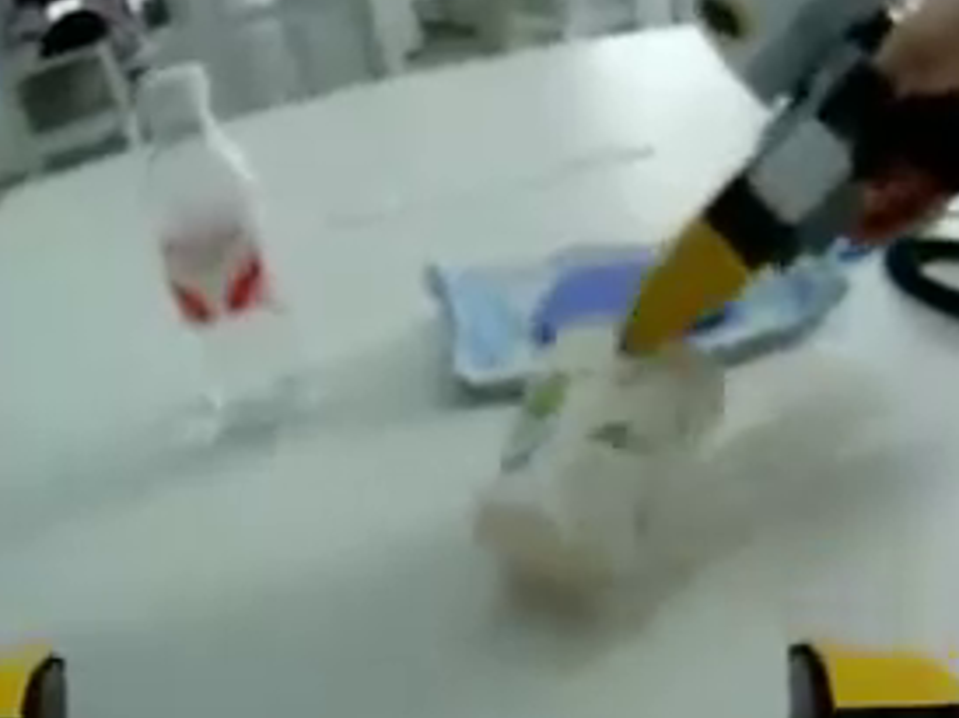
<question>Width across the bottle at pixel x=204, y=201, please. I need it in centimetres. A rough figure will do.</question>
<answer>Close to 5 cm.</answer>
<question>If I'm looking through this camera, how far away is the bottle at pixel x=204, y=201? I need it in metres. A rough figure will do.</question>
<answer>I'd say 0.32 m.</answer>
